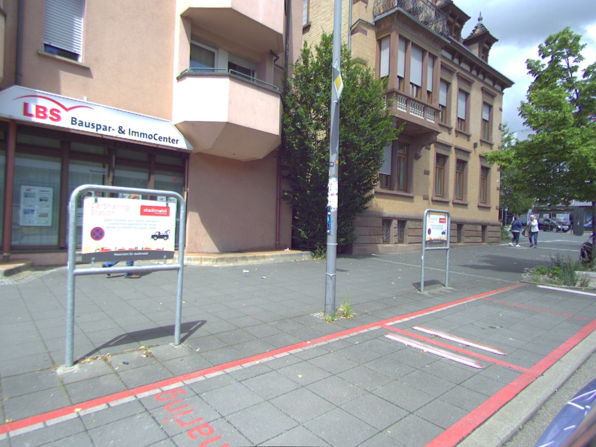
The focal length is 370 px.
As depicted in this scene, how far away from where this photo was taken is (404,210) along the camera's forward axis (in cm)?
1539

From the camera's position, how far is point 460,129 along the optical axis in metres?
18.5

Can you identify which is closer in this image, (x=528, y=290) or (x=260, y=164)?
(x=528, y=290)

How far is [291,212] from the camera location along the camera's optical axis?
15.5m

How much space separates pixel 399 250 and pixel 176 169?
9129 mm

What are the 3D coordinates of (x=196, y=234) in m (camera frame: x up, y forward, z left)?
(-0.29, 10.42, 2.88)

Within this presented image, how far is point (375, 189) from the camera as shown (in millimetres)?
14144

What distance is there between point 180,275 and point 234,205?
156 inches

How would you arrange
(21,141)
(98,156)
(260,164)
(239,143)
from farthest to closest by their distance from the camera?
(260,164), (239,143), (98,156), (21,141)

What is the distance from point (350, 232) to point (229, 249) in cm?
406

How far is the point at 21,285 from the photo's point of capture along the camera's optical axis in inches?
241

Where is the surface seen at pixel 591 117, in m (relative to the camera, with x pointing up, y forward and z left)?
(2.85, 10.62, -8.16)

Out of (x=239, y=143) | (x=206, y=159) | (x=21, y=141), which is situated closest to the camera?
(x=21, y=141)

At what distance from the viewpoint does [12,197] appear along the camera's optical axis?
7582 mm

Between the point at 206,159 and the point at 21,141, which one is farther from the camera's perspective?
the point at 206,159

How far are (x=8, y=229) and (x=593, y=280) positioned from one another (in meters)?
13.0

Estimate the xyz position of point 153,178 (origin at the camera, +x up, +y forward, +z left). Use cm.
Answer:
(115, 969, 386)

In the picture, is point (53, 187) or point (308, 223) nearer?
point (53, 187)

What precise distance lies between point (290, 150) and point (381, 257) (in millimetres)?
4628

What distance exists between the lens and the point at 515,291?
315 inches

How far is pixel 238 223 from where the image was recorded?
37.6ft

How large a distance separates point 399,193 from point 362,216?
249 cm

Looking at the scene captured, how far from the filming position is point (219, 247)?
11.0 metres
